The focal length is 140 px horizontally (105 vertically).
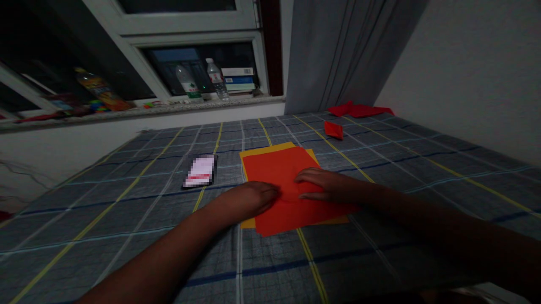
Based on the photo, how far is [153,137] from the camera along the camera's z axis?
67.1 cm

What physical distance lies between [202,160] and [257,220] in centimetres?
32.0

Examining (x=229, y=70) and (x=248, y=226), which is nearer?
(x=248, y=226)

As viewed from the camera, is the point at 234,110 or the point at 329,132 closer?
the point at 329,132

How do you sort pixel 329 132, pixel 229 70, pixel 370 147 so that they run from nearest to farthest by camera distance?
pixel 370 147 → pixel 329 132 → pixel 229 70

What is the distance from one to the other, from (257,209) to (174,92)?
3.188 ft

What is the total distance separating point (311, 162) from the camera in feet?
1.402

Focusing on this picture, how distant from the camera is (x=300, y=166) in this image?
1.356ft

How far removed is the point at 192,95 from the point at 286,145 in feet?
1.957

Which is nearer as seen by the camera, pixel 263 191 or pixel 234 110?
pixel 263 191

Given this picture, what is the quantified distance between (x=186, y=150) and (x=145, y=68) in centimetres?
61.6

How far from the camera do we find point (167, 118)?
2.467 feet

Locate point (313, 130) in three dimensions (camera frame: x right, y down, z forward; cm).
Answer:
(17.7, -13.5, 62.0)

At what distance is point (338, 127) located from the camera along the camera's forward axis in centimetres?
55.3

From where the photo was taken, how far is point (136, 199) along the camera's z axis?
348 mm

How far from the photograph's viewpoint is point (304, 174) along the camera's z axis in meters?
0.306

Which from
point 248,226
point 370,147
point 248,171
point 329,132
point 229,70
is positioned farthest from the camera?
point 229,70

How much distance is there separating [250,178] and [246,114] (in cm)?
57.2

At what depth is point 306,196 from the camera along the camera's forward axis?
10.85 inches

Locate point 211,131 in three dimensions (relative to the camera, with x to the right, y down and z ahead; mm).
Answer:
(-318, -141, 685)

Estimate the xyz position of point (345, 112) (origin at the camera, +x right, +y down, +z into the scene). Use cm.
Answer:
(39.3, -29.7, 74.7)

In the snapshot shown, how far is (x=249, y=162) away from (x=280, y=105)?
0.553 metres

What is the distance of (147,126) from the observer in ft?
2.487
